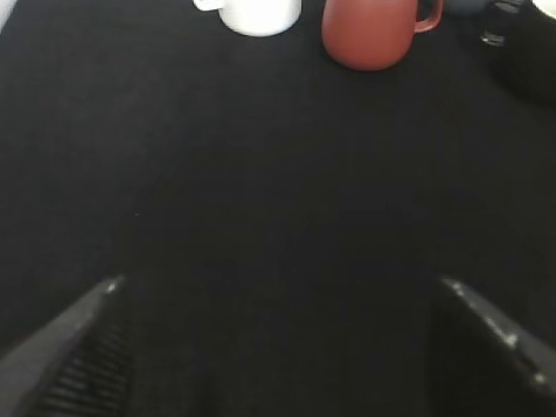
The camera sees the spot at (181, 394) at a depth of 34.7 centimetres.
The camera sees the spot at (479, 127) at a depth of 49.5 centimetres.
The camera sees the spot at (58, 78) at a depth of 52.1 centimetres.
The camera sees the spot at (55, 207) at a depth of 43.0 centimetres.
